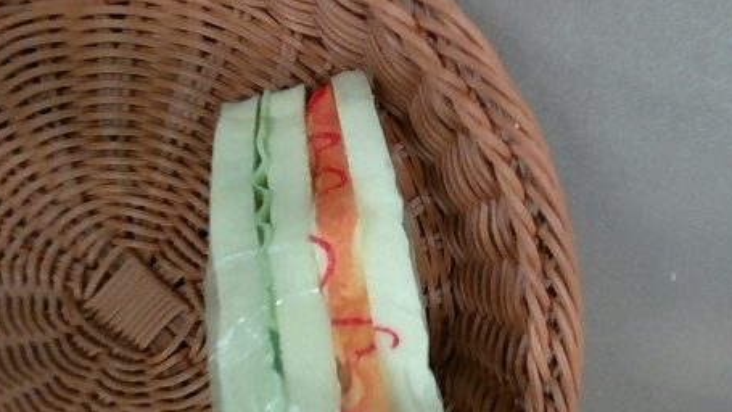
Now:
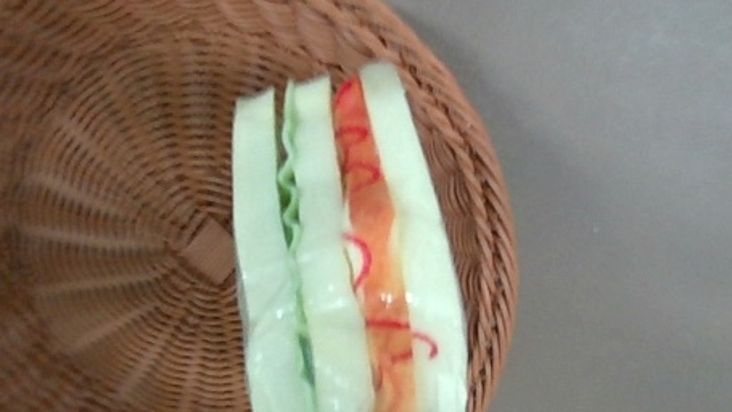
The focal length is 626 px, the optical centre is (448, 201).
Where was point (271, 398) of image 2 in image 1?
moved
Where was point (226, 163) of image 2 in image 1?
[152, 177]
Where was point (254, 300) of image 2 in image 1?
moved
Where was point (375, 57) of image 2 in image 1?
[371, 18]
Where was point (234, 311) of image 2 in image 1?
[165, 386]
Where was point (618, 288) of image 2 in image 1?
[704, 356]
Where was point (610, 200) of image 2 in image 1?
[700, 235]
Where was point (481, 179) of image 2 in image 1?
[537, 213]
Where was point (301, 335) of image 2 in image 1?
moved
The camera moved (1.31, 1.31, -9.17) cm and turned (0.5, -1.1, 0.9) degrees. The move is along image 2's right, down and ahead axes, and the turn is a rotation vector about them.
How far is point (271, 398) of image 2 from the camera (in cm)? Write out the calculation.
Match in image 1: it moved, so can't triangulate
Estimated depth: about 12.5 cm
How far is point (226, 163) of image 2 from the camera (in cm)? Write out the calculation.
Match in image 1: (152, 177)
Lens distortion: small
Without the rotation = (152, 177) rotated by (-0.5, 1.1, -0.9) degrees = (166, 187)
Disparity in x = 166 - 226 = -60 px
Pixels from centre = 166 - 448 = -282 px
Depth = (focal length * move right - pixels from centre * move ahead) / disparity = (626 * 1.31 - (-282) * (-9.17)) / (-60) = (820.06 - 2585.94) / (-60) = -1765.88 / (-60) = 29.4 cm
